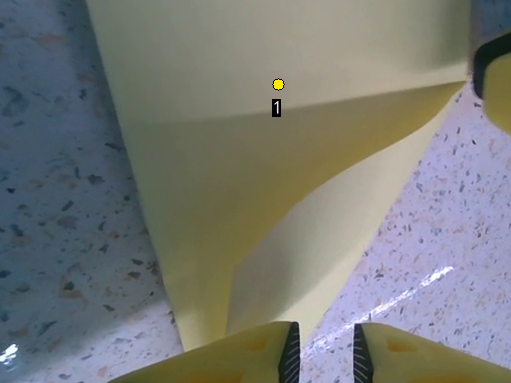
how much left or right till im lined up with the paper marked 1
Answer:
left by 0.012 m
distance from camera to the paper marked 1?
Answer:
0.106 m
